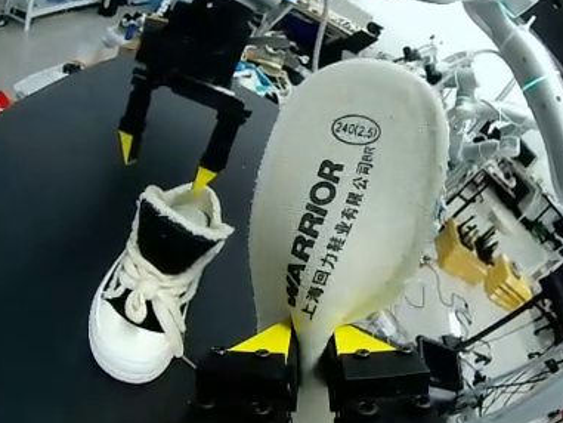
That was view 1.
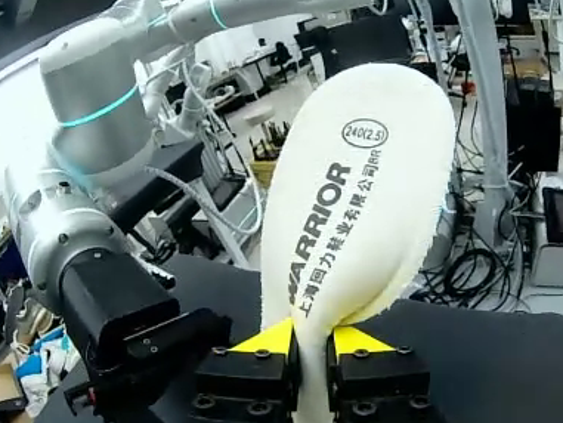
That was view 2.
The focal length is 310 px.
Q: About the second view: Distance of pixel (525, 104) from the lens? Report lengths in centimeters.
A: 92.2 cm.
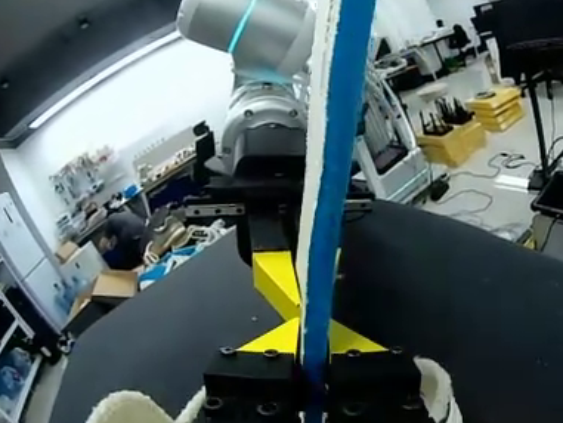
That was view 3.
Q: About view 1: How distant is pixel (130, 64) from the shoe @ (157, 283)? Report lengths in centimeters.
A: 62.6 cm.
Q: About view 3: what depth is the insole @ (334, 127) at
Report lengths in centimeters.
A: 5.9 cm.
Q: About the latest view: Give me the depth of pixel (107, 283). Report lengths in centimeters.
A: 129.9 cm.
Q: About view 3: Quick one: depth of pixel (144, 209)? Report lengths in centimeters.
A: 400.4 cm.
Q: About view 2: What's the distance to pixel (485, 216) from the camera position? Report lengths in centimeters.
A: 98.9 cm.
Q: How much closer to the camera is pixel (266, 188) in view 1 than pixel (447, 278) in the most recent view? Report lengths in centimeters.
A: 14.8 cm.
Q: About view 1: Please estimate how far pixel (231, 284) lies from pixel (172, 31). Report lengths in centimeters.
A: 29.6 cm.
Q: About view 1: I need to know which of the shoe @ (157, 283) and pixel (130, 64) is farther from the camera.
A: Pixel (130, 64).
